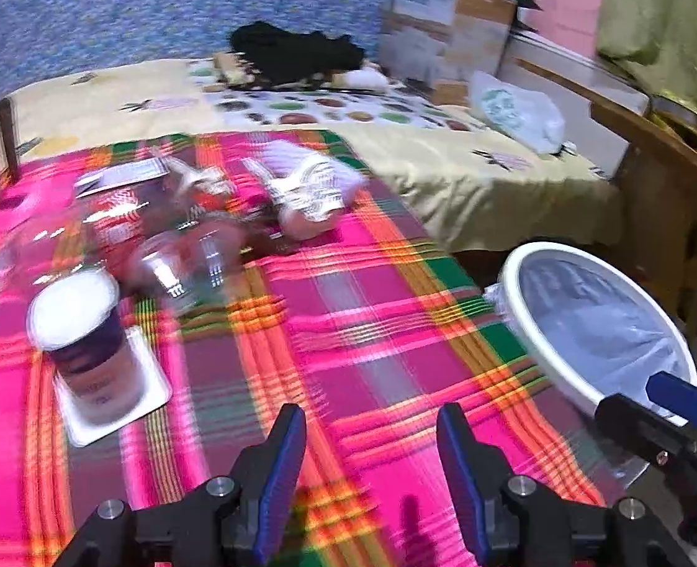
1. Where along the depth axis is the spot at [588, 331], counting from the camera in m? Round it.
The distance between the lens and the spot at [588, 331] is 0.39 m.
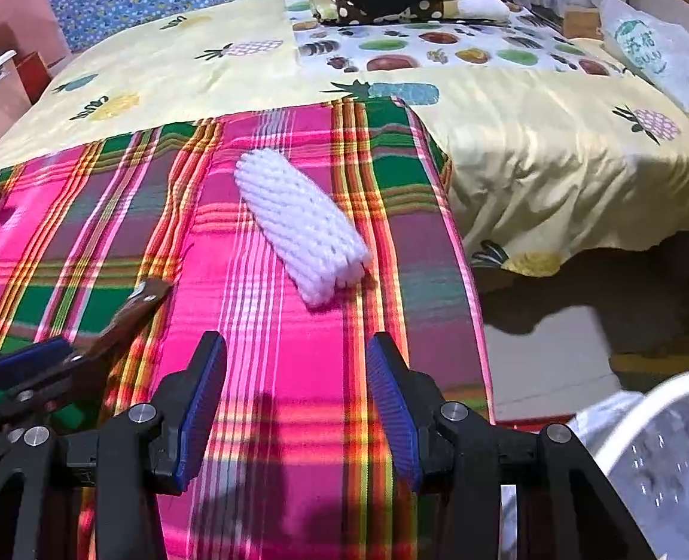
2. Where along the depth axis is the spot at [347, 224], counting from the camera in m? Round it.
The distance between the lens and the spot at [347, 224] is 0.18 m.
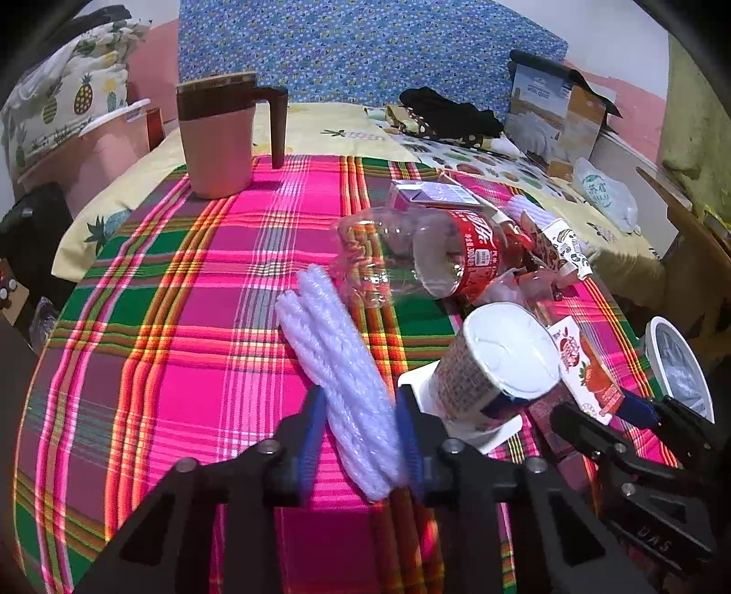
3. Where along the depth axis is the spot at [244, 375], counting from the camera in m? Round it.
The distance between the lens and the spot at [244, 375] is 0.14 m.
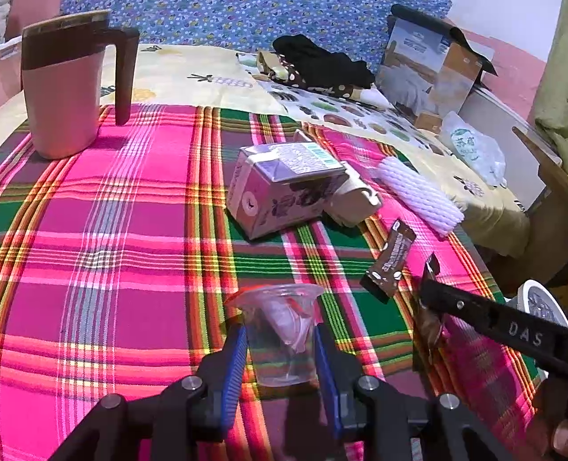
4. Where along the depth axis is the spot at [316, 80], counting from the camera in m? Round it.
The distance between the lens and the spot at [316, 80] is 0.90 m.
